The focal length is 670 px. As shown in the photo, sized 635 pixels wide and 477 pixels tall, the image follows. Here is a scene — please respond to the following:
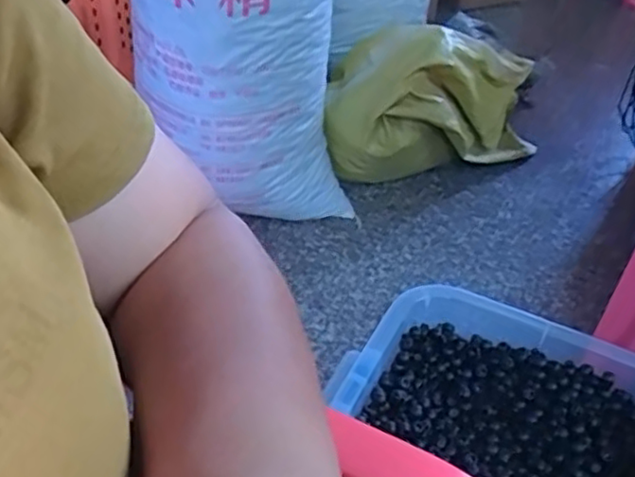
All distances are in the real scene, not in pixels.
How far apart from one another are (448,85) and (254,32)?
0.469m

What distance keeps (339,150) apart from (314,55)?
8.84 inches

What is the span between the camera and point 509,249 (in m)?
1.249

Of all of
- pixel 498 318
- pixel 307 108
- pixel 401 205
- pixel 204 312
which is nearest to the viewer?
pixel 204 312

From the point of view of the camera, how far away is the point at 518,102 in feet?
5.370

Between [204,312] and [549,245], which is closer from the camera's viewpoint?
[204,312]

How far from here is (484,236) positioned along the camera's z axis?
4.161ft

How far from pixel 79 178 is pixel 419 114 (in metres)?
1.095

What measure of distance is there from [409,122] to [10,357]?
1.173 metres

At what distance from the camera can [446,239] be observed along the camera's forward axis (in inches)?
49.62

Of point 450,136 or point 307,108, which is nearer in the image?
point 307,108

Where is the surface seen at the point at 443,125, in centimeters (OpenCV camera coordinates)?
(24.6, -21.8, 131.4)

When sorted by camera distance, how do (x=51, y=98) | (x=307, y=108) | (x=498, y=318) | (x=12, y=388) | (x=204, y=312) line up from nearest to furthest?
(x=12, y=388)
(x=51, y=98)
(x=204, y=312)
(x=498, y=318)
(x=307, y=108)

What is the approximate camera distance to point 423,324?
0.751m

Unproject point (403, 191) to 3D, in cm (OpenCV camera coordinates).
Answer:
(17.9, -9.5, 138.7)

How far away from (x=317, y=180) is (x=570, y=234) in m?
0.495

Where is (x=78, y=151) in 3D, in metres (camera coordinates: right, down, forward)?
(-0.080, -0.029, 0.232)

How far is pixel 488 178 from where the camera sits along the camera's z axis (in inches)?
55.59

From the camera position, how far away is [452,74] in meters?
1.359

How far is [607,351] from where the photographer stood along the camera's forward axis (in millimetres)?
686

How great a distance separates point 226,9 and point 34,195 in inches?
36.51

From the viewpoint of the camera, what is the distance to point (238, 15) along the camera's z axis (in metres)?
1.058

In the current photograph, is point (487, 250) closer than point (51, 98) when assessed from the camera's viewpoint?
No
